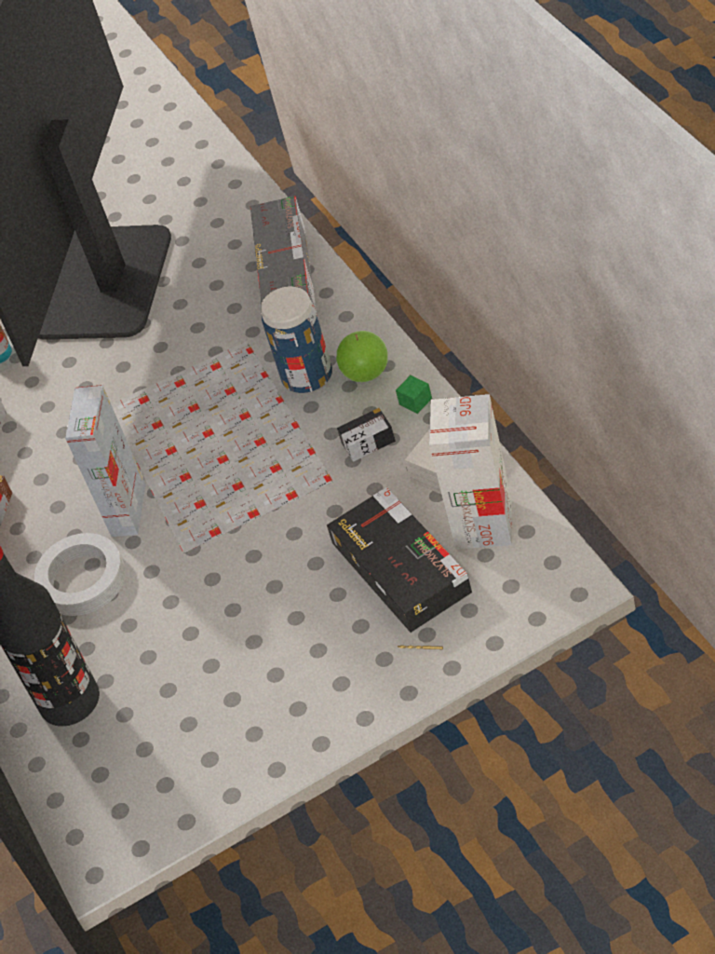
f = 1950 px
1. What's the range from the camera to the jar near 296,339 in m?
The jar near 296,339 sits about 2.50m away.
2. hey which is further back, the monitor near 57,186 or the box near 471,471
The farther one is the monitor.
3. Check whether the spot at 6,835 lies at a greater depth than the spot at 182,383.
no
